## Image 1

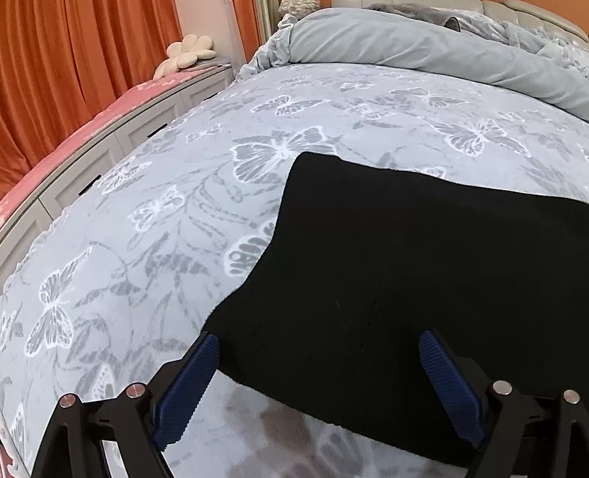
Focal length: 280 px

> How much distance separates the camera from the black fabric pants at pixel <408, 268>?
0.151 metres
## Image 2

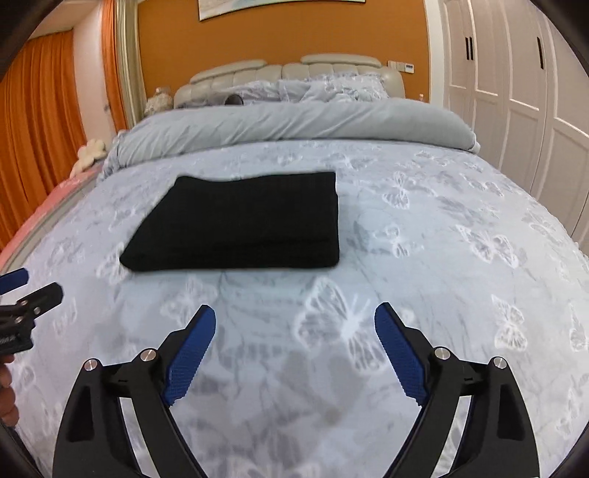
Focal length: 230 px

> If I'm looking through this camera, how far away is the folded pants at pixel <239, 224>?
0.262 metres
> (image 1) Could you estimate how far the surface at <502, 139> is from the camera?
0.296 metres
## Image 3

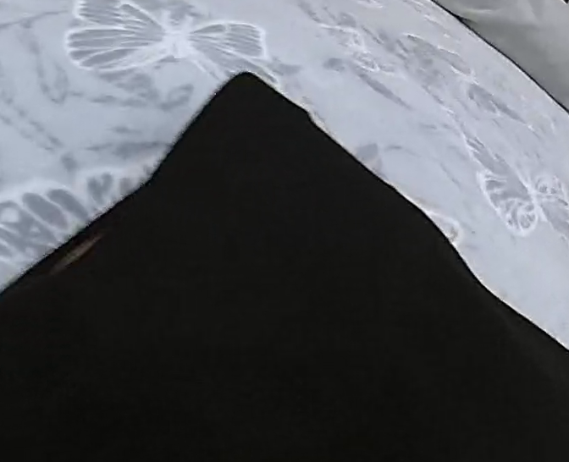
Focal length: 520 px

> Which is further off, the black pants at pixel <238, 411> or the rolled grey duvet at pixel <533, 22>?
the rolled grey duvet
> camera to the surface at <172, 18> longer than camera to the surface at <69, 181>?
yes
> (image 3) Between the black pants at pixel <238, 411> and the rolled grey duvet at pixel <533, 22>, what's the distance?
0.832 metres
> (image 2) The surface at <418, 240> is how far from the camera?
0.291 metres
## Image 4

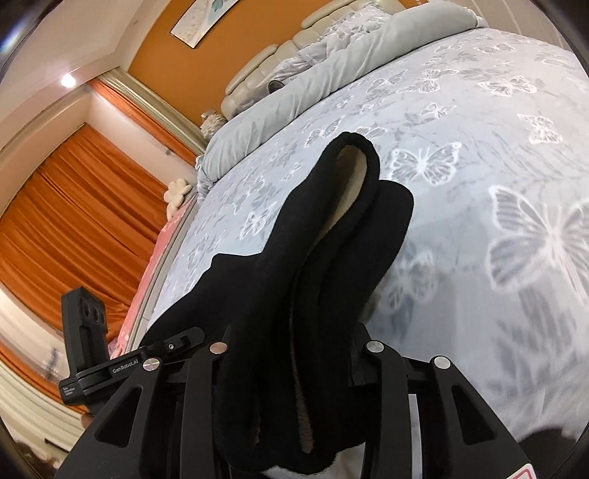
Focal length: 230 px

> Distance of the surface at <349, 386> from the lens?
0.068 metres
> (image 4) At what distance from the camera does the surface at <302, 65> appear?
1.063 metres
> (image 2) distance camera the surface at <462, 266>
0.243 metres
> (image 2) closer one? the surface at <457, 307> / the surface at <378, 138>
the surface at <457, 307>
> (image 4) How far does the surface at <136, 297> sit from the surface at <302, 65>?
2.253 metres
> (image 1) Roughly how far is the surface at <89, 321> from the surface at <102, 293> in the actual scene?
0.029 metres
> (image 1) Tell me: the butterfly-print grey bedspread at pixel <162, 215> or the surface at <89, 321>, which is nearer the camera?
the surface at <89, 321>
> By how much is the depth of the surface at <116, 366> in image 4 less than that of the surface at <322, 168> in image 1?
0.087 metres
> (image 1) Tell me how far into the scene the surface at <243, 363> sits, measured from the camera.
0.132 metres
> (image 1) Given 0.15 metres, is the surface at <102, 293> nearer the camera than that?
no
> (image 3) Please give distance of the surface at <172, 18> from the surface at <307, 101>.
0.097 metres
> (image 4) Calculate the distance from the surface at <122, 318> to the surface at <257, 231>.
2.129 metres
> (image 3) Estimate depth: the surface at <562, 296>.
0.296 metres
